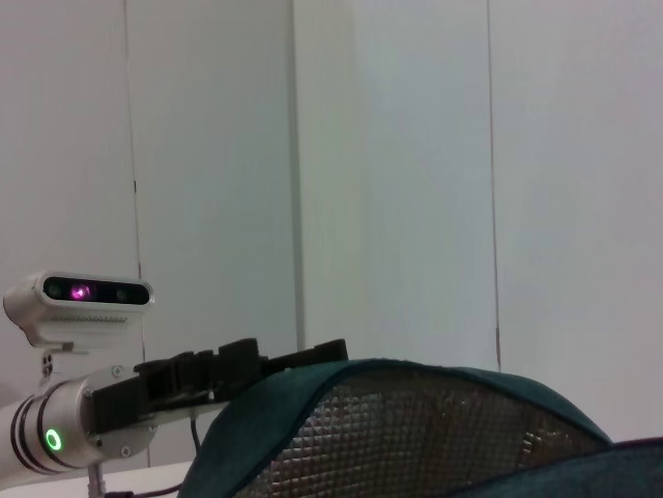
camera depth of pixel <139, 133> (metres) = 1.3
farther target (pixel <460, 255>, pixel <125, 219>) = pixel <125, 219>
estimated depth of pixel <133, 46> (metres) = 1.3
